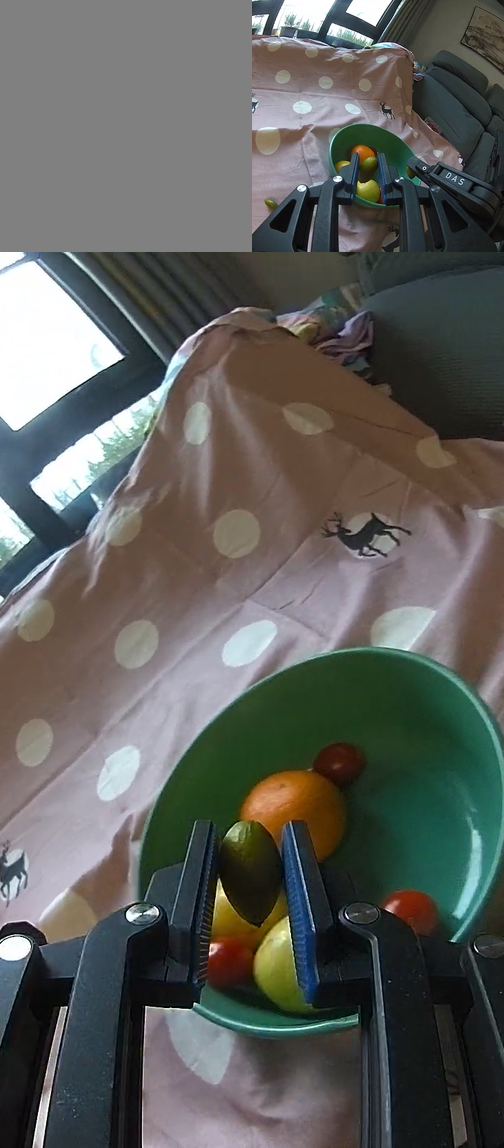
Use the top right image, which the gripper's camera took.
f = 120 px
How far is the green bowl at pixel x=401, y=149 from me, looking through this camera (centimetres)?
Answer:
roughly 30.3 centimetres
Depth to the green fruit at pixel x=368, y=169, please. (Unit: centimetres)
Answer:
roughly 11.9 centimetres
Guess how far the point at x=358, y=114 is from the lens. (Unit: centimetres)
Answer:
roughly 44.1 centimetres
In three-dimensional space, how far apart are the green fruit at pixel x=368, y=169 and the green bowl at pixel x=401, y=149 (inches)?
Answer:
roughly 7.8 inches
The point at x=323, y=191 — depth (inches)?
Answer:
roughly 2.4 inches
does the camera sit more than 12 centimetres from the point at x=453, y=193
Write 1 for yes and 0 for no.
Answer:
0
